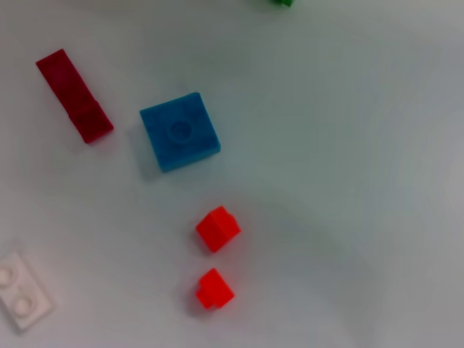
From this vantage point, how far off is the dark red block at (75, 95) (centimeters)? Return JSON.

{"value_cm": 22.6}

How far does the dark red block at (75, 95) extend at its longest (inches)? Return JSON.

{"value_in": 2.0}

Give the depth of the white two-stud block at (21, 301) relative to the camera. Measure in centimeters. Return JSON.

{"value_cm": 19.7}

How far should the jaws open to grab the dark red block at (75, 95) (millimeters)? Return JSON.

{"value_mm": 15}

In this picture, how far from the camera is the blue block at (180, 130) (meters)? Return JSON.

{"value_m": 0.222}

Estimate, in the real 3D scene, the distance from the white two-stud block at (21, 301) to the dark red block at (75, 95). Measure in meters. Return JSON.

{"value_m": 0.102}

